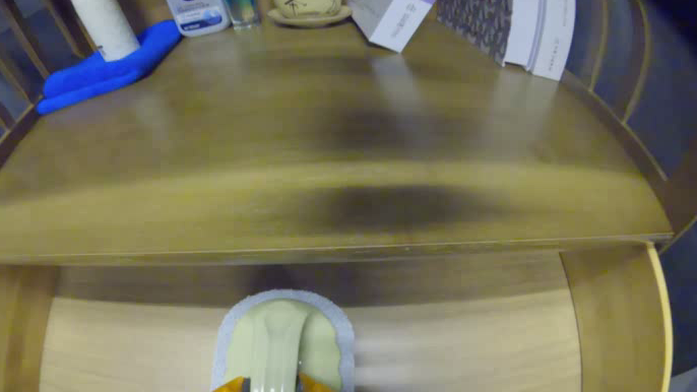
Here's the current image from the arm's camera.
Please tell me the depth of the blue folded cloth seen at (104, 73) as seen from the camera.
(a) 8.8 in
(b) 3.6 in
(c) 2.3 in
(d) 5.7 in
(a)
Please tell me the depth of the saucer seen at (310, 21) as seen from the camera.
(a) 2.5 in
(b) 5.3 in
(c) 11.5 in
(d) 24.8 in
(c)
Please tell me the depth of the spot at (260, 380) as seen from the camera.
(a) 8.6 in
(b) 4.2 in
(b)
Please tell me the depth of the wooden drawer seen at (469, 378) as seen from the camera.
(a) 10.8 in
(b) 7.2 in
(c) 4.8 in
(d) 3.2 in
(b)
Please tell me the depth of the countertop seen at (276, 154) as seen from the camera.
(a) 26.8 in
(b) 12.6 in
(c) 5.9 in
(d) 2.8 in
(c)
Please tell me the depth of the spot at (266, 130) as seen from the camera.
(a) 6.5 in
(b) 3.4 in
(a)
